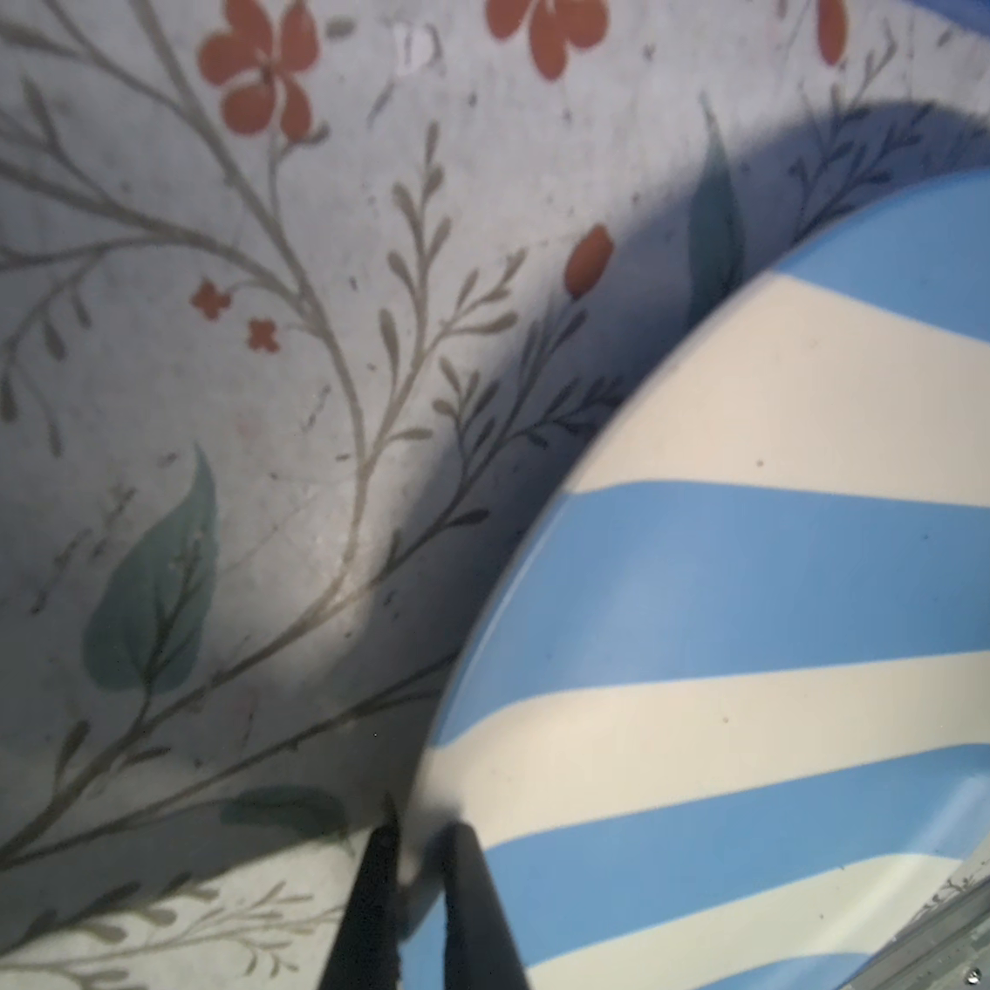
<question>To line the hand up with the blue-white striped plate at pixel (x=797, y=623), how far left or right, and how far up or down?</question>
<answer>right 7 cm; up 2 cm</answer>
